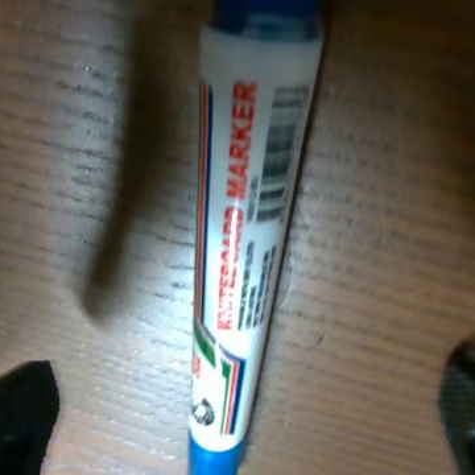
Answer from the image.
Relative to the jaws and in their own frame, the blue-capped marker is 0.002 meters to the right, 0.071 meters up and 0.016 meters back.
